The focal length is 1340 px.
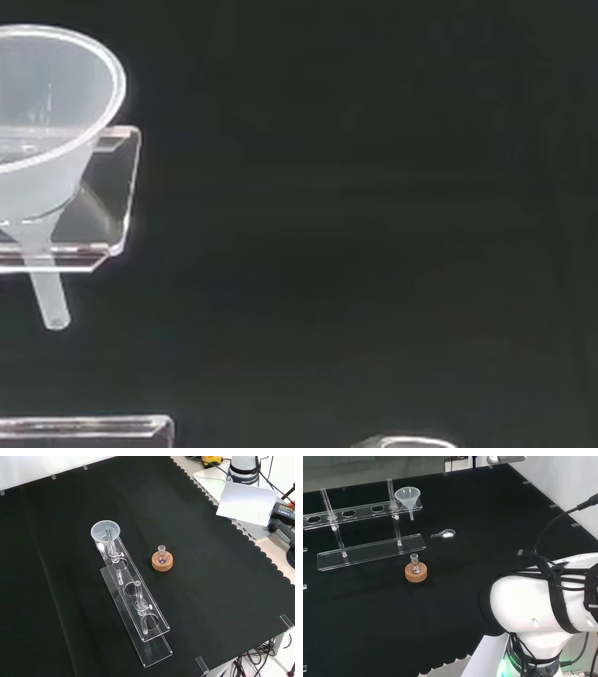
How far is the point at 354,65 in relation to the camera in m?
0.896

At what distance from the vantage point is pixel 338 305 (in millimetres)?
717

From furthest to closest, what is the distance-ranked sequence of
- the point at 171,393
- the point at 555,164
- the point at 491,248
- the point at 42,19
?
the point at 42,19 → the point at 555,164 → the point at 491,248 → the point at 171,393

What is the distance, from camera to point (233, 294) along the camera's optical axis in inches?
28.49

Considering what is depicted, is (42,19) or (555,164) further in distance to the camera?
(42,19)

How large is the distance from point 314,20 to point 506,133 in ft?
0.583

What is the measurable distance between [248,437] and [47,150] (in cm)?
23.2

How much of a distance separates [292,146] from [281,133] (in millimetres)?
16

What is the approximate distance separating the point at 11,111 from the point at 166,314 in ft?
0.745

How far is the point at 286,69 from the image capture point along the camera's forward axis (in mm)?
891

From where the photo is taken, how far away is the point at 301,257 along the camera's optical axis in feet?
2.451

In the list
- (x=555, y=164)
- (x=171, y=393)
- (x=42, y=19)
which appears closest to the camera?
(x=171, y=393)

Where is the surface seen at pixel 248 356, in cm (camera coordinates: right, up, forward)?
(-2.6, -6.8, 68.9)

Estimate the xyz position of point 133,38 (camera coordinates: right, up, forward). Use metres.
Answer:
(-0.112, 0.126, 0.919)

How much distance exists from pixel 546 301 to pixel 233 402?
0.181 meters

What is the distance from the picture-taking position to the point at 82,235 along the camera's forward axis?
48.0 cm

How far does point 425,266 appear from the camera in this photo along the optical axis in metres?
0.742

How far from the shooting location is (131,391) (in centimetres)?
67.1

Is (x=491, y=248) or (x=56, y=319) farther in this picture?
(x=491, y=248)

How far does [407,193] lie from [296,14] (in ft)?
0.689

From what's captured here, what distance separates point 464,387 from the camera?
0.671 metres

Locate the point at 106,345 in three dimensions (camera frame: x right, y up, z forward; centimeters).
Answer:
(-9.8, -6.2, 69.5)

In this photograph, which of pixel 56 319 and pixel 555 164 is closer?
pixel 56 319
